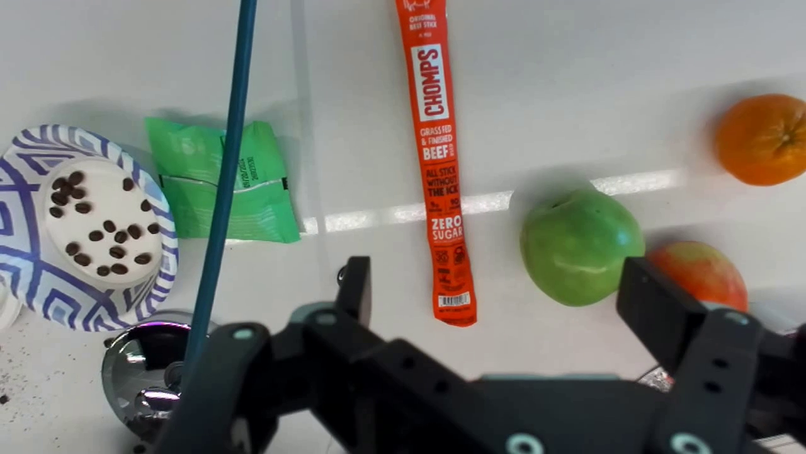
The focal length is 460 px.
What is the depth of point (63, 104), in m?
0.328
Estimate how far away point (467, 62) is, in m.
0.297
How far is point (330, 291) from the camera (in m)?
0.354
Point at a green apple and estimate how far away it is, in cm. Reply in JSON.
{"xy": [580, 234], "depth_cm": 26.9}
